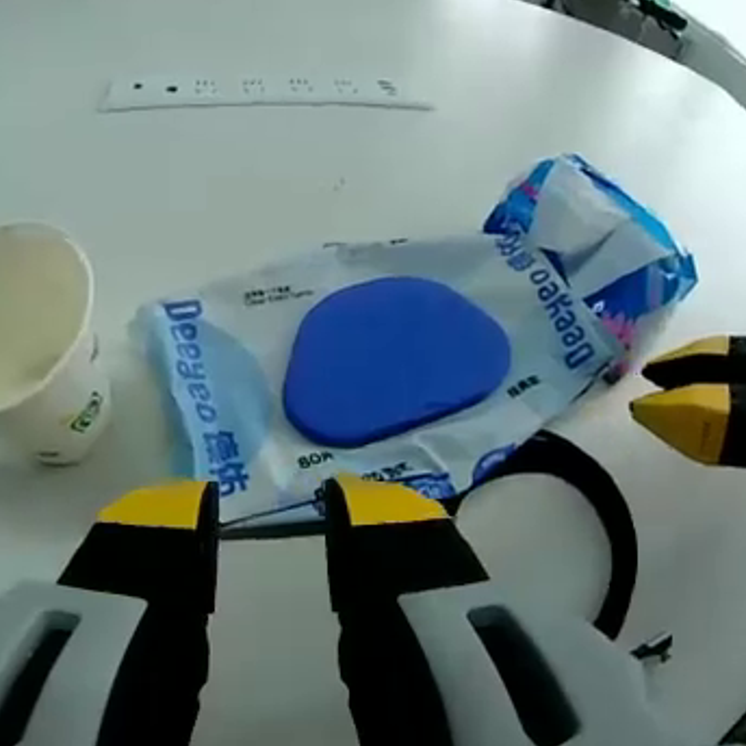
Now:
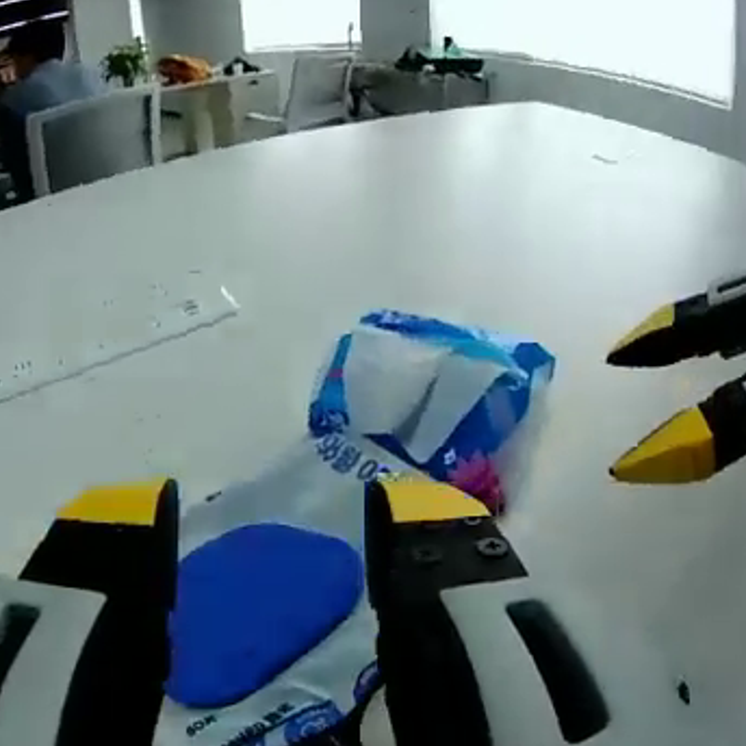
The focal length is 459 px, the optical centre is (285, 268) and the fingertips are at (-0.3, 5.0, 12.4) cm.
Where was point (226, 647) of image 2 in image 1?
[360, 396]
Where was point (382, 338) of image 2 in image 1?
[578, 177]
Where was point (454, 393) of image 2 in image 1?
[622, 252]
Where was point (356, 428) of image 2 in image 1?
[535, 240]
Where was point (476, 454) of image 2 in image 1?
[619, 315]
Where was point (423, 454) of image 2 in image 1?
[581, 291]
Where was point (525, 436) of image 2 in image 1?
[651, 330]
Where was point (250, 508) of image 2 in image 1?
[425, 265]
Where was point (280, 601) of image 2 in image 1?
[430, 364]
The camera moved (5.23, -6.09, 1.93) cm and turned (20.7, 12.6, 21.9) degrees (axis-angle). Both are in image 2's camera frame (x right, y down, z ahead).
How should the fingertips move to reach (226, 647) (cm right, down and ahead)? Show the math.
Match in image 1: (360, 396)
Lens distortion: too large to triangulate
Depth ≈ 15.0 cm
Right of the camera ≈ -2.6 cm
Down from the camera ≈ 16.7 cm
Offset = (right, down, depth) − fingertips = (-2.6, 16.7, 15.0) − (-0.3, 5.0, 12.4) = (-2.3, 11.7, 2.6) cm
Between the fingers? no
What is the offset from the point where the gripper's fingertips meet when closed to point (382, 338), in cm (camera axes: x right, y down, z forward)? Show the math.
Match in image 1: (578, 177)
Lens distortion: too large to triangulate
Depth ≈ 26.2 cm
Right of the camera ≈ 5.7 cm
Down from the camera ≈ 4.1 cm
Offset = (right, down, depth) − fingertips = (5.7, 4.1, 26.2) − (-0.3, 5.0, 12.4) = (6.0, -0.9, 13.8) cm
Between the fingers? no
